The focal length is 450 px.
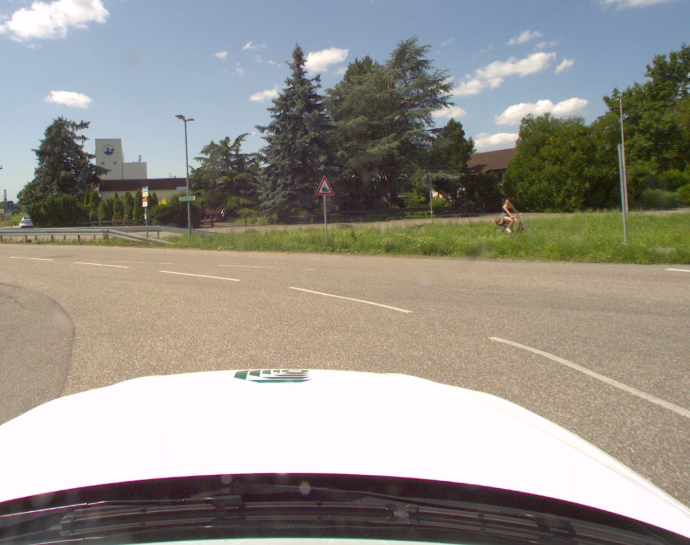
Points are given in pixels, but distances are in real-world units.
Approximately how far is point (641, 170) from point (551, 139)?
871cm

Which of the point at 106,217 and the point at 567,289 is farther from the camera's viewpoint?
the point at 106,217

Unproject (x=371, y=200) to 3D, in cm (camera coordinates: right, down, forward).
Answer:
(211, -641, 4119)

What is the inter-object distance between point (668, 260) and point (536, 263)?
2949mm

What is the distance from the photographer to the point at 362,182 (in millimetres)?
41806

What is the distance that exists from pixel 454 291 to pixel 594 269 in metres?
4.98

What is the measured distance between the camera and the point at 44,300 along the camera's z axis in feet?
24.3

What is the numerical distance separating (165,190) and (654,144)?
154 feet

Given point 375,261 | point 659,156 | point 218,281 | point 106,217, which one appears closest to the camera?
point 218,281

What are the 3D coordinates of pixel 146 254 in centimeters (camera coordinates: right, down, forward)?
(-771, -61, 1664)

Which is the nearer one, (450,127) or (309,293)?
(309,293)

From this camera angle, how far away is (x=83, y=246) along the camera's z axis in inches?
810

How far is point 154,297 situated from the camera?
774 centimetres

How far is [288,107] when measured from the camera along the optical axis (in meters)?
35.6

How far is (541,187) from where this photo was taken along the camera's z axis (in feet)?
139

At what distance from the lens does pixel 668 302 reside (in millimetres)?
7931

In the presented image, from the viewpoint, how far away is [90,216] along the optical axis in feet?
110

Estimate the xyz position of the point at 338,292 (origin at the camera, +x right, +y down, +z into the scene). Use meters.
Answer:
(-0.19, 0.33, 8.46)

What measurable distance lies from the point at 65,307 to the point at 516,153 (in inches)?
1802

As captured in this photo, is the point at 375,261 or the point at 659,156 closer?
the point at 375,261

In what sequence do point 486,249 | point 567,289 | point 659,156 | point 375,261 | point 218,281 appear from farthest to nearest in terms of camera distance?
1. point 659,156
2. point 486,249
3. point 375,261
4. point 218,281
5. point 567,289

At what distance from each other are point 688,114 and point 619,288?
4836 cm

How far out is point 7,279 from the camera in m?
10.1
